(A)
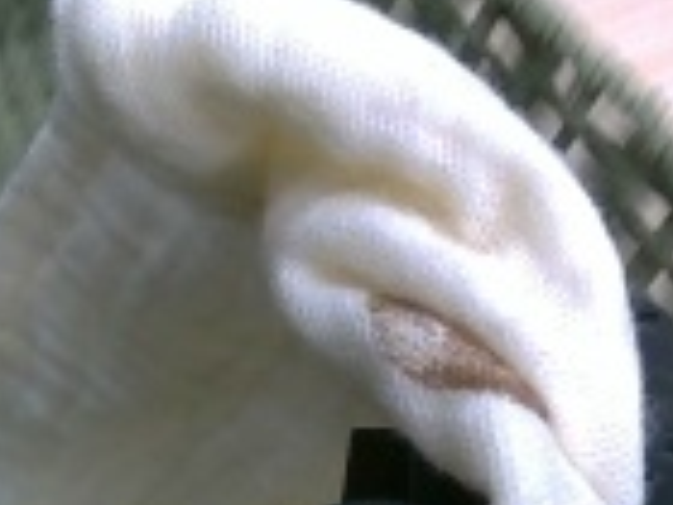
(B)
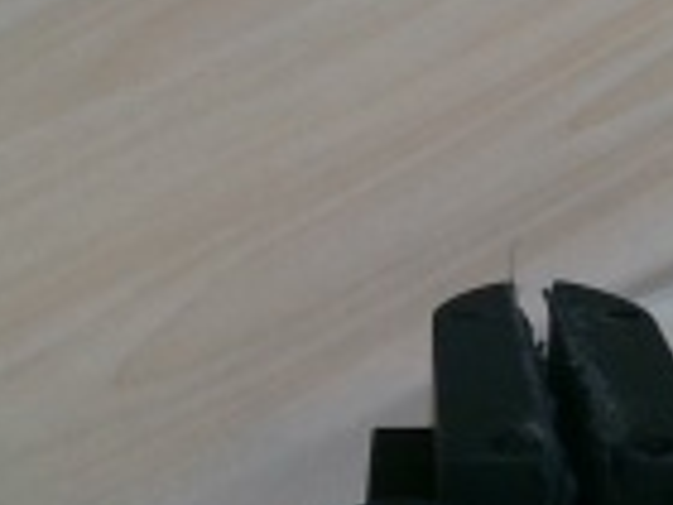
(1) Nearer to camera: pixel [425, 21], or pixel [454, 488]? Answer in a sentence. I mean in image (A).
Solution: It's pixel [454, 488].
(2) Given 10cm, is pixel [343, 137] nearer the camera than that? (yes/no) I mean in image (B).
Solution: no
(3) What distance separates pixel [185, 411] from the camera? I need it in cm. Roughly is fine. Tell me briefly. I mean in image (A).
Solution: 13cm, roughly.
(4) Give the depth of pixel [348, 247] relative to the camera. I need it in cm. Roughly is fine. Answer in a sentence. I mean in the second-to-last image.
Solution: I'd estimate 9cm.
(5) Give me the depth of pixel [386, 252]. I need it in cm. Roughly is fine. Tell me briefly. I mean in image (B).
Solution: Estimated at 20cm.
